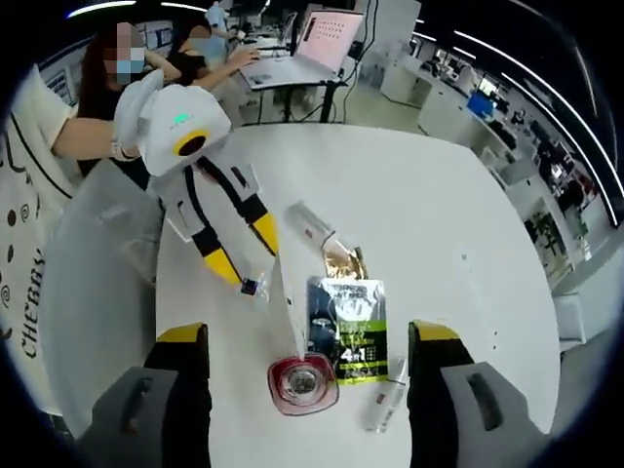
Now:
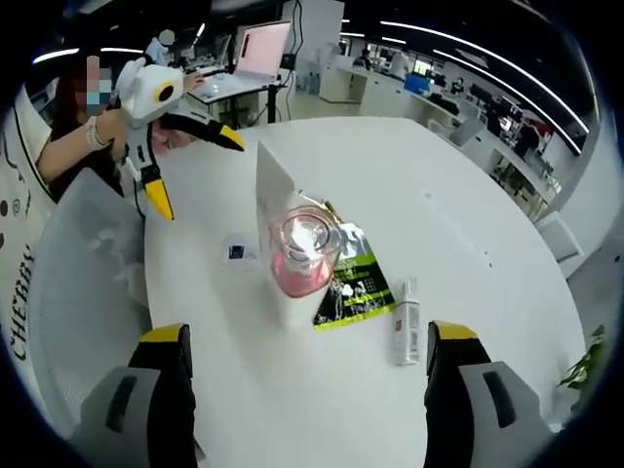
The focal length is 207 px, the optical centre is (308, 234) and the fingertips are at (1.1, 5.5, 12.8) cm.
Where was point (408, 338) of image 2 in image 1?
[383, 413]
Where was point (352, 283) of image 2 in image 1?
[354, 348]
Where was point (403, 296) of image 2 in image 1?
[395, 375]
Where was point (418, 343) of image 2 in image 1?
[391, 418]
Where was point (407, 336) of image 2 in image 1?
[384, 411]
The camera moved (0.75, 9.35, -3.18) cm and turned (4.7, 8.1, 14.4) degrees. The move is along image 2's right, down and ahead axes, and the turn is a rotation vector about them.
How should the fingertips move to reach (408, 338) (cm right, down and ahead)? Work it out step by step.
Same point in image 1: (383, 413)
Lens distortion: too large to triangulate
Estimated depth ≈ 20.6 cm
Right of the camera ≈ 12.0 cm
Down from the camera ≈ 12.6 cm
From the fingertips = (right, down, depth) - fingertips = (12.0, 12.6, 20.6) - (1.1, 5.5, 12.8) = (10.9, 7.1, 7.8) cm
Between the fingers? no
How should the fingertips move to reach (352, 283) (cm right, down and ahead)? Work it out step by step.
Same point in image 1: (354, 348)
Lens distortion: too large to triangulate
Estimated depth ≈ 27.6 cm
Right of the camera ≈ 6.0 cm
Down from the camera ≈ 6.7 cm
From the fingertips = (right, down, depth) - fingertips = (6.0, 6.7, 27.6) - (1.1, 5.5, 12.8) = (4.9, 1.2, 14.8) cm
Between the fingers? no
